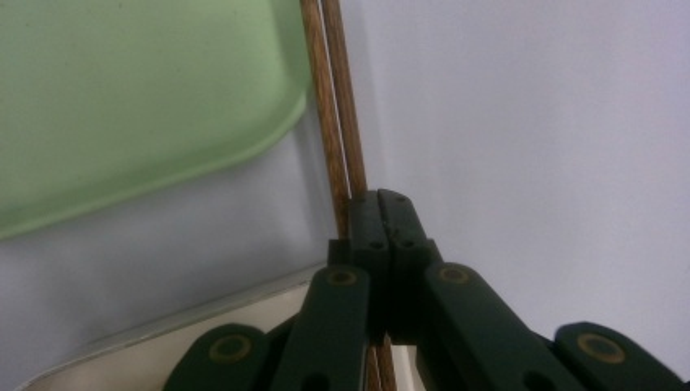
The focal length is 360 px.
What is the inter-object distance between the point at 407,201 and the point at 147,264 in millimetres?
89

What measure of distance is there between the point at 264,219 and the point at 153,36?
64 mm

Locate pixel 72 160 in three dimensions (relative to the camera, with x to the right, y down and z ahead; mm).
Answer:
(-76, -10, 98)

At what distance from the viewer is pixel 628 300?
0.22 meters

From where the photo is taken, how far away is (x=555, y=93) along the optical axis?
5.86 inches

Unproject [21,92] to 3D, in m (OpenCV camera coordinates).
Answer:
(-0.083, -0.027, 0.091)

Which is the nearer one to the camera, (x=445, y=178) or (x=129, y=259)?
(x=129, y=259)

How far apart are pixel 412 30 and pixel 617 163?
0.13 m

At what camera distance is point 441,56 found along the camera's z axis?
0.13 m

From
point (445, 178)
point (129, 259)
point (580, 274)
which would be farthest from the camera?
point (580, 274)

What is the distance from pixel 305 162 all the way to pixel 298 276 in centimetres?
4.4

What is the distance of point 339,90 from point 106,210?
81 millimetres

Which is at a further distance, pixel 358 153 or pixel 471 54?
pixel 471 54

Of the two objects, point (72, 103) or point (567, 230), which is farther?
point (567, 230)

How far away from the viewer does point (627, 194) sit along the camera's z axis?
0.610ft

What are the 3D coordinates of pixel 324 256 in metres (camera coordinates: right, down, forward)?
(-0.008, 0.024, 0.138)

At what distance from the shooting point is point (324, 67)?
0.09m

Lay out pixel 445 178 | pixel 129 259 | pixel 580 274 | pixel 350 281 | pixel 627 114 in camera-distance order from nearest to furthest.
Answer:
1. pixel 350 281
2. pixel 129 259
3. pixel 445 178
4. pixel 627 114
5. pixel 580 274

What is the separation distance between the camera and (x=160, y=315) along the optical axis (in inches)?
4.88

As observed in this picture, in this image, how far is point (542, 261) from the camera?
183 millimetres

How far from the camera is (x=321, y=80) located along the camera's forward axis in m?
0.09

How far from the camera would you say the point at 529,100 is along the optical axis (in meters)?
0.15
